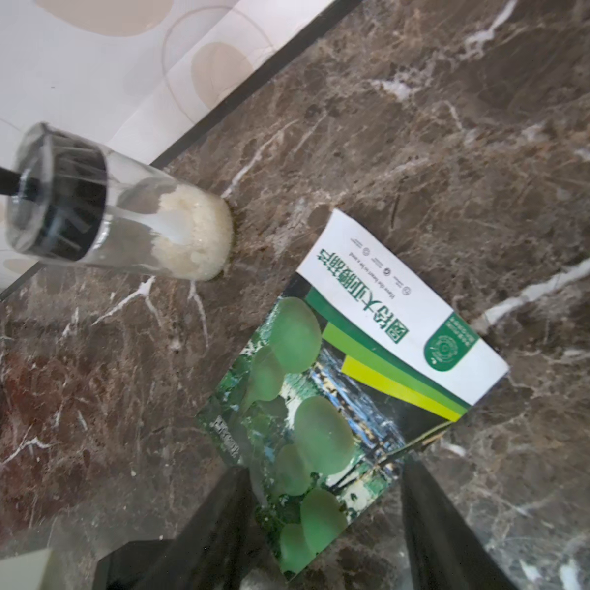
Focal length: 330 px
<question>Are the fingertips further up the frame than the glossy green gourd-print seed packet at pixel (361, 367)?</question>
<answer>Nope.</answer>
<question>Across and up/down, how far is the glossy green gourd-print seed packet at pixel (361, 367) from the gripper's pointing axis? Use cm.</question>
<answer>Right: 1.8 cm and down: 2.5 cm.</answer>
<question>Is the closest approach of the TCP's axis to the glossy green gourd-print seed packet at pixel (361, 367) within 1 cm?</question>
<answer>nope</answer>
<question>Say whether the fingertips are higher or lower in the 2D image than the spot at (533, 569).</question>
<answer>Higher.</answer>
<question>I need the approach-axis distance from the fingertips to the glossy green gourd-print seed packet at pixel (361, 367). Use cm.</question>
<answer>Approximately 8.0 cm.</answer>
